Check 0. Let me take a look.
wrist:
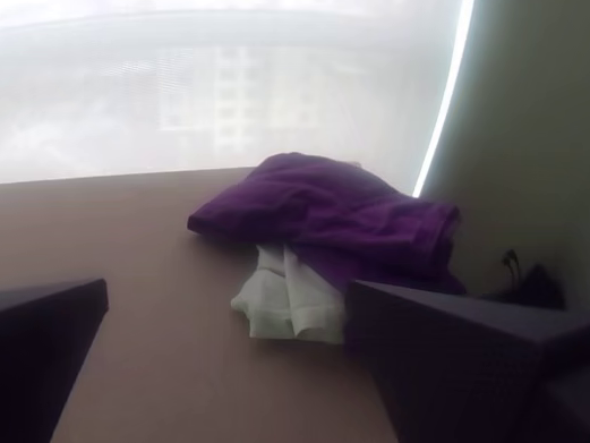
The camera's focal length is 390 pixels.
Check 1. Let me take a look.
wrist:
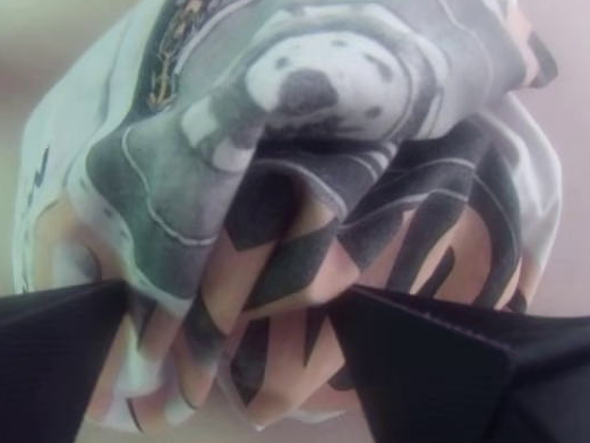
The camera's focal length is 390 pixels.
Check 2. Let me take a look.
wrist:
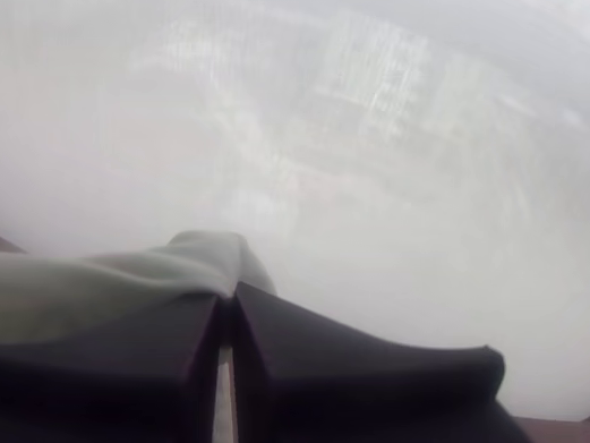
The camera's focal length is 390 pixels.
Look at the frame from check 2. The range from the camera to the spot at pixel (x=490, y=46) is 26.6 cm.
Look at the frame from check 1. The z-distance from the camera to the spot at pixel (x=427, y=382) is 7.2 cm.
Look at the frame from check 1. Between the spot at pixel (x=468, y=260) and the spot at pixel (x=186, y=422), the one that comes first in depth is the spot at pixel (x=468, y=260).
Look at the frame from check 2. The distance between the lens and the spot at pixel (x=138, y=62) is 28.3 cm.
